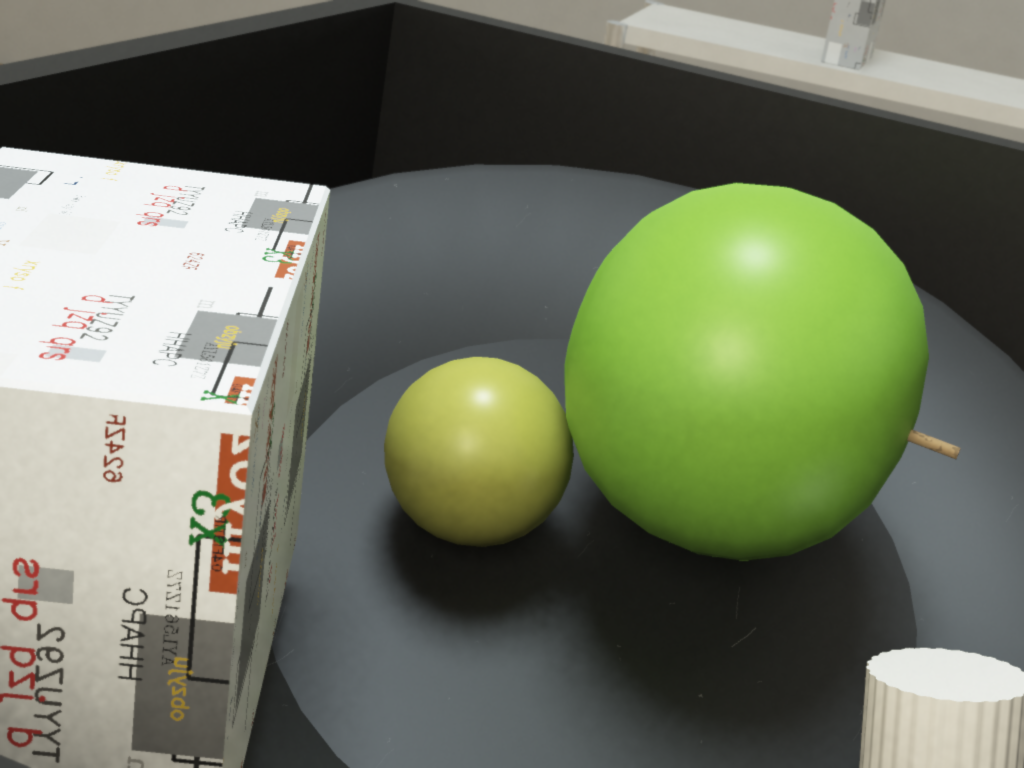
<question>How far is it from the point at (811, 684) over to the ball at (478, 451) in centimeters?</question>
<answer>~8.6 centimetres.</answer>
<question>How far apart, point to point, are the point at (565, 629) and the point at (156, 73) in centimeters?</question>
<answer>~17.0 centimetres.</answer>
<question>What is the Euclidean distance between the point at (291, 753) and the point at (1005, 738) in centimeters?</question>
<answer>~13.2 centimetres.</answer>
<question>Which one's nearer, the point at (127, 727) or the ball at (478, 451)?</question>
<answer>The point at (127, 727).</answer>
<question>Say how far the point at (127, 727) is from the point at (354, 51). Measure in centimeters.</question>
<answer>~31.5 centimetres.</answer>
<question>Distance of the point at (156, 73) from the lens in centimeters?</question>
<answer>~41.5 centimetres.</answer>
